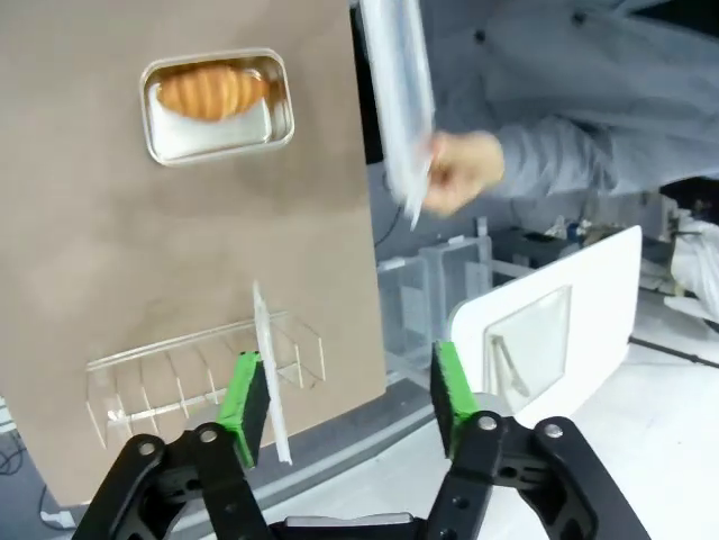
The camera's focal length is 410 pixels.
1. Which is at less depth: point (644, 19) or point (478, 65)? Answer in a sentence.
Between point (644, 19) and point (478, 65), the lens is nearest to point (644, 19).
2. How much more distant than point (69, 24) is point (670, 242)? Tell me briefly.
The extra depth of point (670, 242) over point (69, 24) is 307 cm.
3. What's the range from the camera to point (520, 405)? Tell me briefly.
The scene depth at point (520, 405) is 103 cm.
4. From where this photo was taken, how far away is point (128, 388)? Tell me briefly.
The distance between the lens and point (128, 388) is 47 cm.
5. Is point (173, 300) in excess of 90 cm from the lens?
No
6. Taking depth into account, what's the distance between point (173, 300) and point (478, 65)? Answer in a sentence.
Point (478, 65) lies at a distance from point (173, 300) of about 56 cm.
